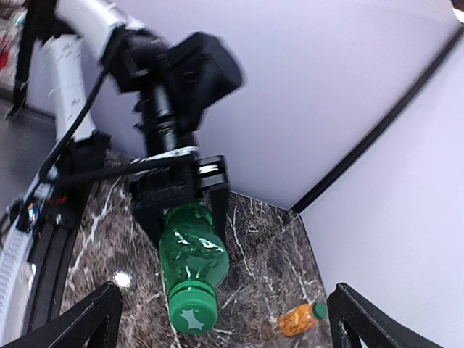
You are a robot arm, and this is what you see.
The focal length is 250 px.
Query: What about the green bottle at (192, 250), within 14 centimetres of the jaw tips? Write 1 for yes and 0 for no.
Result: 1
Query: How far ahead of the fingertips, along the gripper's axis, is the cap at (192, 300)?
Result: 2.4 centimetres forward.
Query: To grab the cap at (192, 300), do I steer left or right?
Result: The cap at (192, 300)? left.
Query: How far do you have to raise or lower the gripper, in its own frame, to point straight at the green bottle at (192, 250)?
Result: Move 3.8 centimetres down.
